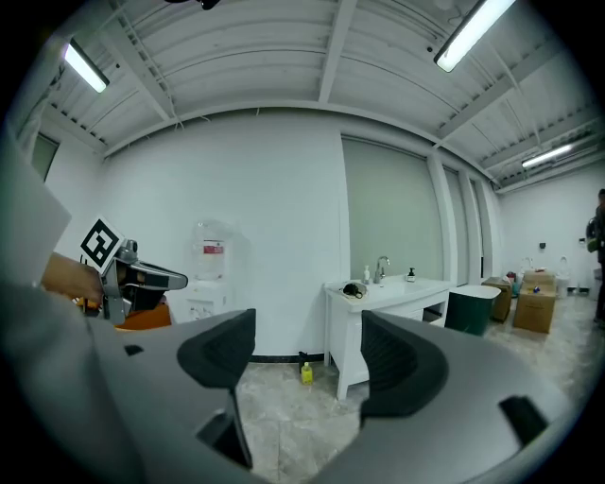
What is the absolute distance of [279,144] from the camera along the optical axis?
134.7cm

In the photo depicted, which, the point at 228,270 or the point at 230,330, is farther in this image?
the point at 228,270

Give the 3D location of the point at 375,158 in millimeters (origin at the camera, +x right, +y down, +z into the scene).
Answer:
(956, -1132, 1661)

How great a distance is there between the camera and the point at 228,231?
1.179 m

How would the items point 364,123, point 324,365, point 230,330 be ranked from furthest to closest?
1. point 364,123
2. point 324,365
3. point 230,330

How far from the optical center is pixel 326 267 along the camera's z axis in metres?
1.281

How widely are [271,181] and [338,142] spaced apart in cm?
90.7

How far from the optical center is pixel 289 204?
4.261 ft

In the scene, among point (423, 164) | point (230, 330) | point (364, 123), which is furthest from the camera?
point (423, 164)

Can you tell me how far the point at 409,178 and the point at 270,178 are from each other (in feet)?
6.295

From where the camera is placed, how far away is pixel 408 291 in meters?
1.163

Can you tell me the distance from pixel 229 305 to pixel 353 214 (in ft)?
5.092

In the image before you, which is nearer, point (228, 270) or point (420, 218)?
point (228, 270)

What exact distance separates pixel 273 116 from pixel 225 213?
1305 millimetres

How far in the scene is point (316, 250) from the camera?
1285 mm

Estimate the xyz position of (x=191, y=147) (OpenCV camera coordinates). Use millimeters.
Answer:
(-1345, -1112, 1242)

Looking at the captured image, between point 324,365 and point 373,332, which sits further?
point 324,365

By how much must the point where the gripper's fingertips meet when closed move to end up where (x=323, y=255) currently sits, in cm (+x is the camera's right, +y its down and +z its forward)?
(17.7, 7.4, 118.1)

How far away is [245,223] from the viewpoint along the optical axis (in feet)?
4.086

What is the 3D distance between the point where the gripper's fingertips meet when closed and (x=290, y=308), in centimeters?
125.0

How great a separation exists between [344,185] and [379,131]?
3.637 feet

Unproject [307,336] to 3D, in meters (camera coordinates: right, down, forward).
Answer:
(0.024, 0.895, 1.212)

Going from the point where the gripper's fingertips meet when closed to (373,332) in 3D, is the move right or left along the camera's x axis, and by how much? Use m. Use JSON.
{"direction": "right", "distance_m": 0.046}

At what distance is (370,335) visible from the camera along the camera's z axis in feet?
0.235

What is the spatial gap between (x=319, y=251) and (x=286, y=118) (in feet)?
5.285

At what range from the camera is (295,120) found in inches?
55.10

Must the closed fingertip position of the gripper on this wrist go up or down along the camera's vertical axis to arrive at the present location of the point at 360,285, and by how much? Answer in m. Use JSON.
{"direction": "down", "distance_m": 0.267}
